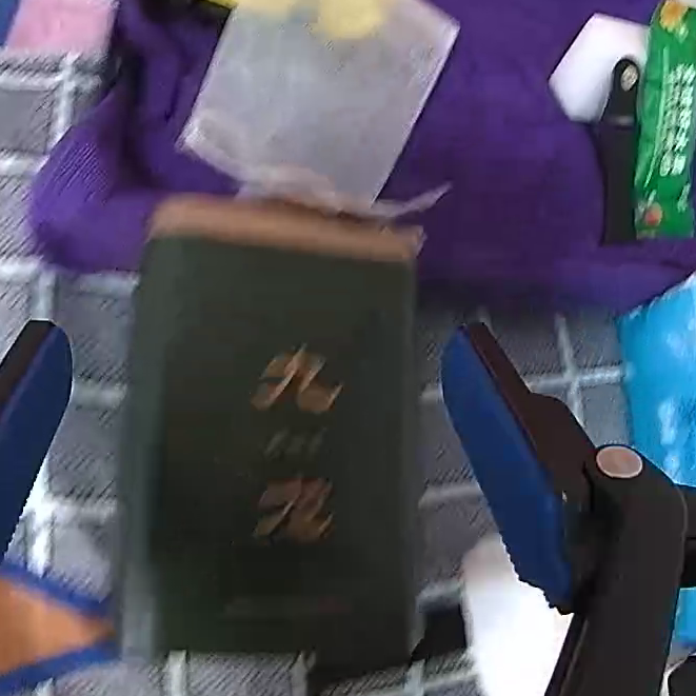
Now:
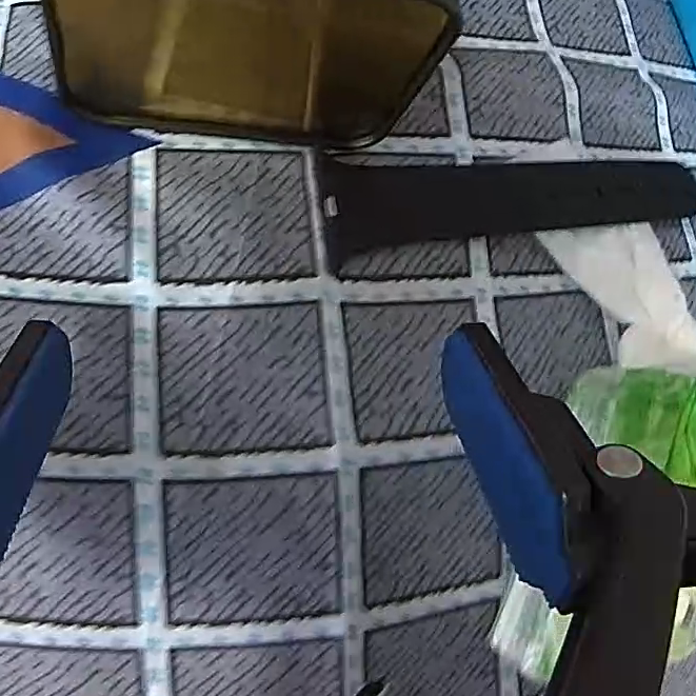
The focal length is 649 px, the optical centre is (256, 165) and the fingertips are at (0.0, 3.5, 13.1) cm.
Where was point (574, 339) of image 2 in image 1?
out of view
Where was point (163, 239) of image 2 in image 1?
[192, 693]
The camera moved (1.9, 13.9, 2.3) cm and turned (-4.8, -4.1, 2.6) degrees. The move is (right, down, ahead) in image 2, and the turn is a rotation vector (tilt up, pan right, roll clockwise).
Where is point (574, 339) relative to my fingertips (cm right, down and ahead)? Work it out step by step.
In image 1: out of view, so can't triangulate
Estimated depth ≈ 15.6 cm
Right of the camera ≈ 8.6 cm
Down from the camera ≈ 4.7 cm
From the fingertips = (right, down, depth) - fingertips = (8.6, 4.7, 15.6) - (0.0, 3.5, 13.1) = (8.6, 1.2, 2.5) cm
Would closing now pinch that exact spot? no
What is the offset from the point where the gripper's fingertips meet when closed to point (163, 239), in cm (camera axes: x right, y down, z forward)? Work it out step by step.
In image 1: (192, 693)
Lens distortion: too large to triangulate
Estimated depth ≈ 14.8 cm
Right of the camera = (x - centre x) × depth / focal length = (163 - 256) × 14.8 / 649 = -2.1 cm
Down from the camera = (y - centre y) × depth / focal length = (239 - 165) × 14.8 / 649 = 1.7 cm
From the fingertips = (right, down, depth) - fingertips = (-2.1, 1.7, 14.8) - (0.0, 3.5, 13.1) = (-2.1, -1.8, 1.7) cm
Would closing now pinch that exact spot? no
